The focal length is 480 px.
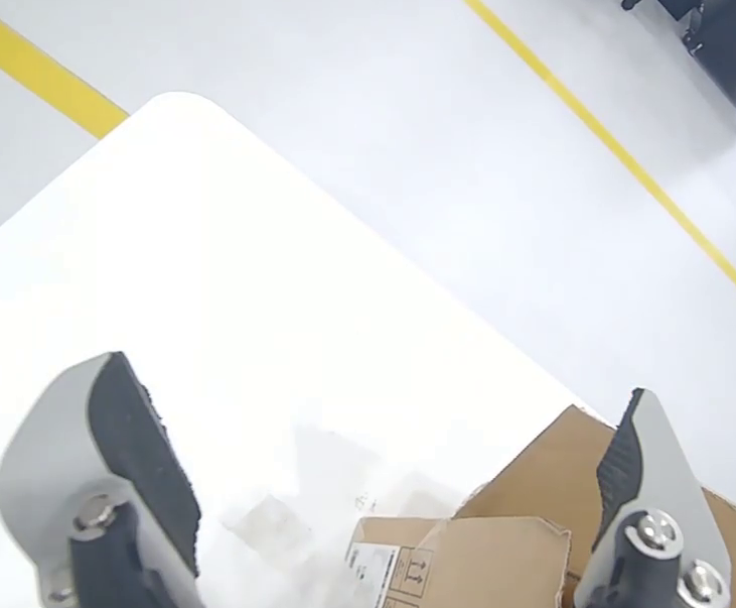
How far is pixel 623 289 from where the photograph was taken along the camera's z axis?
184.1 centimetres

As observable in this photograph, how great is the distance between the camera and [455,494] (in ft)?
1.68

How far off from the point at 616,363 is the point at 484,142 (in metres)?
0.92

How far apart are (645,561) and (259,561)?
40.6 centimetres

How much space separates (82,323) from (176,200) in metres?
0.15

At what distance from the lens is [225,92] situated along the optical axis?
1334mm

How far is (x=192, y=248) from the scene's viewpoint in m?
0.49

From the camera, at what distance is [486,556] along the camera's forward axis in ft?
0.86

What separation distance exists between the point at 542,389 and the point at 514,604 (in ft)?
1.42

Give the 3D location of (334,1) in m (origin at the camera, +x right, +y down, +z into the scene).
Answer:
(-0.105, -0.959, 1.642)

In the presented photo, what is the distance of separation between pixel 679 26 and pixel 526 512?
3.64 meters

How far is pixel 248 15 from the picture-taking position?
146.0 centimetres

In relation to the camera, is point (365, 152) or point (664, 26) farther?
point (664, 26)

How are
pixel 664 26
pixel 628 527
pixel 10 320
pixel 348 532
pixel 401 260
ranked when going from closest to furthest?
1. pixel 628 527
2. pixel 10 320
3. pixel 348 532
4. pixel 401 260
5. pixel 664 26

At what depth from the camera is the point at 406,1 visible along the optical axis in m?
1.80

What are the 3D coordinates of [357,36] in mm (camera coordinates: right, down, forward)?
(-31, -845, 1632)

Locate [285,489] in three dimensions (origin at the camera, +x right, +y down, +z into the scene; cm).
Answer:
(-7.8, 17.3, 43.7)

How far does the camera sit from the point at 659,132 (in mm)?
2382

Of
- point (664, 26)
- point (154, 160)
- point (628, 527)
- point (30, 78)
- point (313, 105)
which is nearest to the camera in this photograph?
point (628, 527)

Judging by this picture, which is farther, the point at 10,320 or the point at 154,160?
the point at 154,160

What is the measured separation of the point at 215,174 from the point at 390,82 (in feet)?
4.15

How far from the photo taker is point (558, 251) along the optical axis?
173.8 centimetres

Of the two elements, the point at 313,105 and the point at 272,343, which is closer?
the point at 272,343
